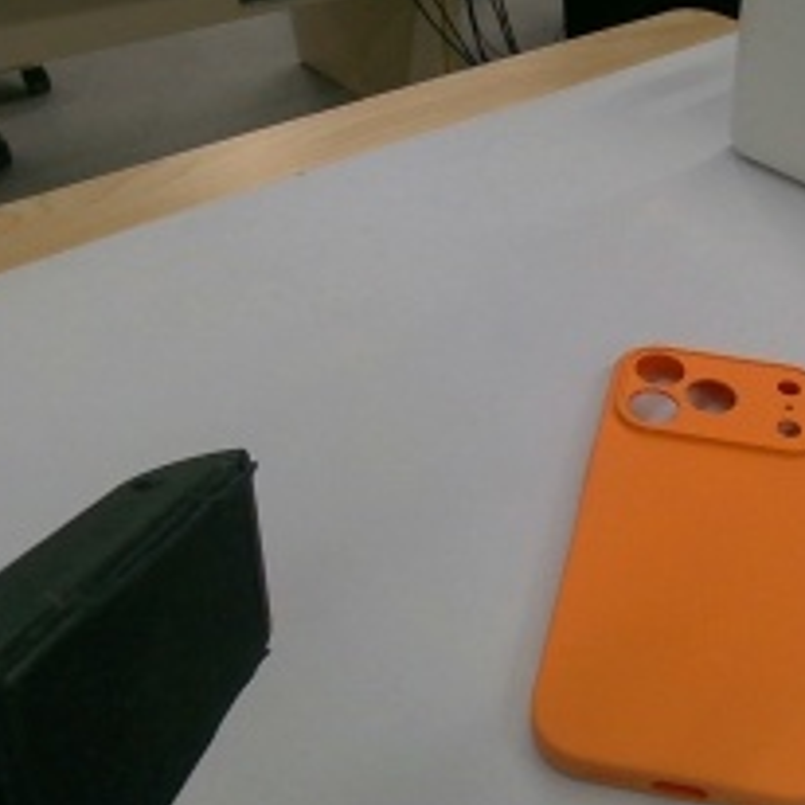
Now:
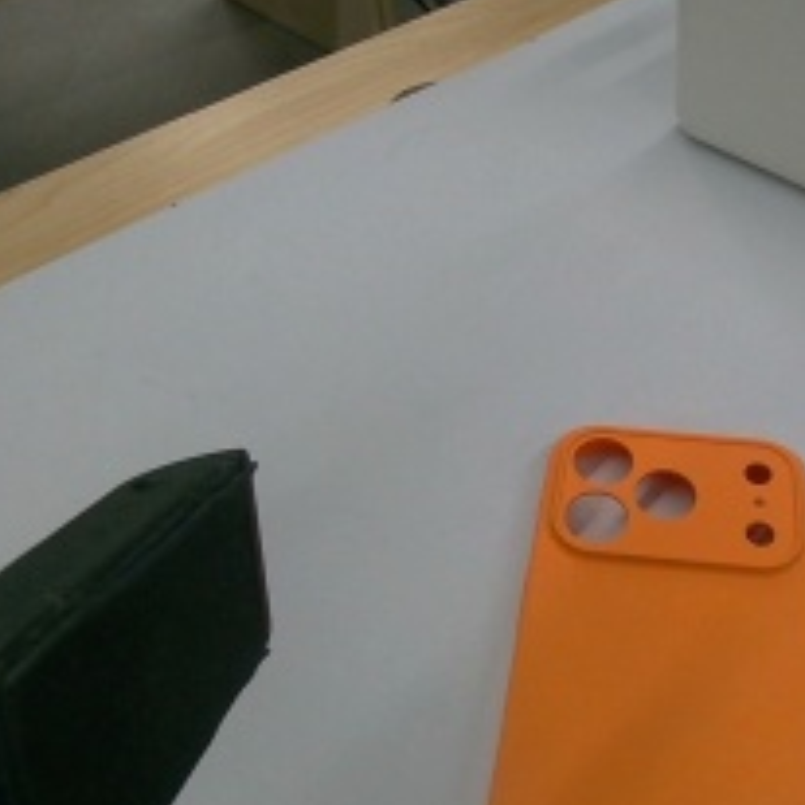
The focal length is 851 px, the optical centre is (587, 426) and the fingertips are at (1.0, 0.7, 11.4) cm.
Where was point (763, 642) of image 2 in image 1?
[789, 504]
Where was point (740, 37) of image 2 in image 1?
[791, 66]
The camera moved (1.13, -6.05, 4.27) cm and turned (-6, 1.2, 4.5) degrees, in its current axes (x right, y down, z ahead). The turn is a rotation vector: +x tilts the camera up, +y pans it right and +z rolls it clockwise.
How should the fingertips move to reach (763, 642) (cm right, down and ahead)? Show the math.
In image 1: (789, 504)
Lens distortion: small
Corrected for the turn = (789, 504) rotated by (6, -1.2, -4.5) degrees = (772, 399)
Disparity in y = 399 − 642 = -243 px
Pixels from centre = 399 − 426 = -27 px
Depth = (focal length × move down − pixels from centre × move ahead) ÷ disparity = (851 × (-6.05) − (-27) × 4.27) ÷ (-243) = (-5148.55 − (-115.29)) ÷ (-243) = -5033.26 ÷ (-243) = 20.7 cm
Right of the camera = (x − centre x) × depth ÷ focal length = (763 − 587) × 20.7 ÷ 851 = 4.3 cm
Down from the camera = (y − centre y) × depth ÷ focal length = (642 − 426) × 20.7 ÷ 851 = 5.3 cm
Offset = (right, down, depth) − fingertips = (4.3, 5.3, 20.7) − (1.0, 0.7, 11.4) = (3.3, 4.6, 9.3) cm
Would the fingertips close on that exact spot? no
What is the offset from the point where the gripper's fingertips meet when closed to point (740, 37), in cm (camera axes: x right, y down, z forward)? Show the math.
In image 1: (791, 66)
Lens distortion: small
Corrected for the turn = (791, 66) rotated by (6, -1.2, -4.5) degrees = (749, -58)
Disparity in y = -58 − 37 = -95 px
Pixels from centre = -58 − 426 = -484 px
Depth = (focal length × move down − pixels from centre × move ahead) ÷ disparity = (851 × (-6.05) − (-484) × 4.27) ÷ (-95) = (-5148.55 − (-2066.68)) ÷ (-95) = -3081.87 ÷ (-95) = 32.4 cm
Right of the camera = (x − centre x) × depth ÷ focal length = (740 − 587) × 32.4 ÷ 851 = 5.8 cm
Down from the camera = (y − centre y) × depth ÷ focal length = (37 − 426) × 32.4 ÷ 851 = -14.8 cm
Offset = (right, down, depth) − fingertips = (5.8, -14.8, 32.4) − (1.0, 0.7, 11.4) = (4.8, -15.5, 21.0) cm
Would the fingertips close on that exact spot? no
